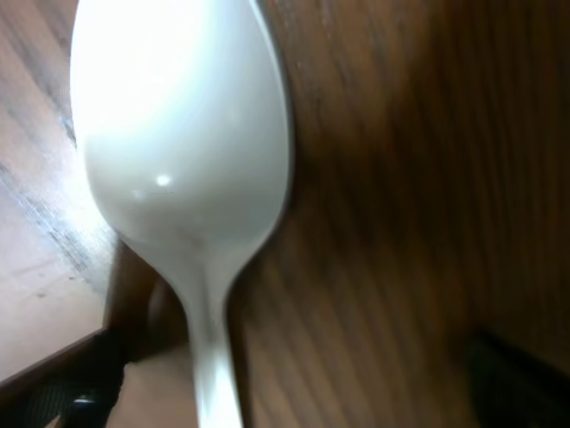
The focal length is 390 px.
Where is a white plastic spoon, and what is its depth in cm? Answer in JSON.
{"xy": [181, 100], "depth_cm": 6.9}
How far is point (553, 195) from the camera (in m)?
0.077
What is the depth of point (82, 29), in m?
0.064
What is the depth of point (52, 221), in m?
0.081
